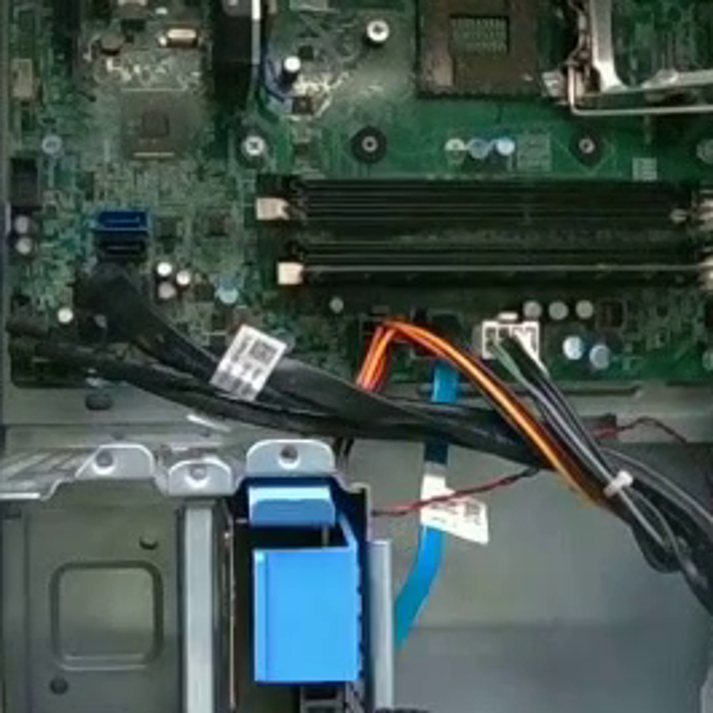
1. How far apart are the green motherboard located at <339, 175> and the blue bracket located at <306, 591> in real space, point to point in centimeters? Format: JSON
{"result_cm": 18.0}
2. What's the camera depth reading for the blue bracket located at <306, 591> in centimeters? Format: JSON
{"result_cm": 20.9}
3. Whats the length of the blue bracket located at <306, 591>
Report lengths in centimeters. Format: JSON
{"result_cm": 3.9}
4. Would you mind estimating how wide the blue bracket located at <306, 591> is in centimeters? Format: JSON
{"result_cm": 2.1}
